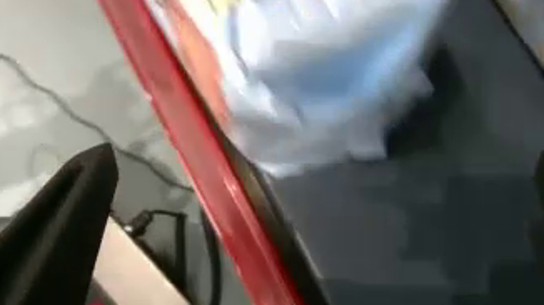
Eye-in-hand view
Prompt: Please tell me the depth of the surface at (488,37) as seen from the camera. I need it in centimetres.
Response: 23.6 cm

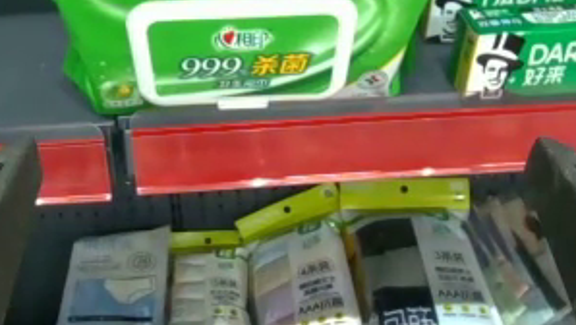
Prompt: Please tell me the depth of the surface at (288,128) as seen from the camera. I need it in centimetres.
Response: 37.4 cm

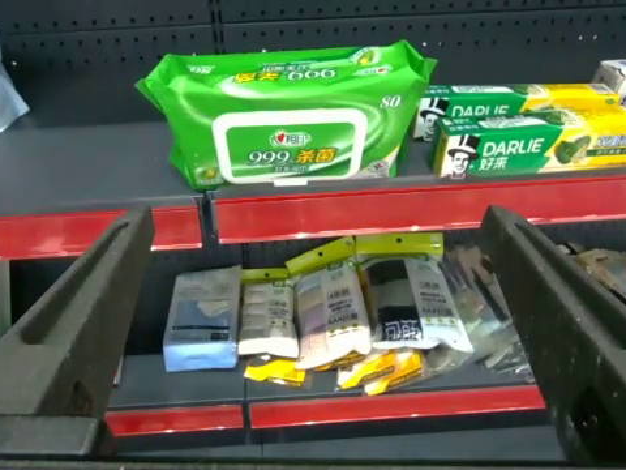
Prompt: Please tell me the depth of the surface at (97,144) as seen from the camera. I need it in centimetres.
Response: 44.4 cm

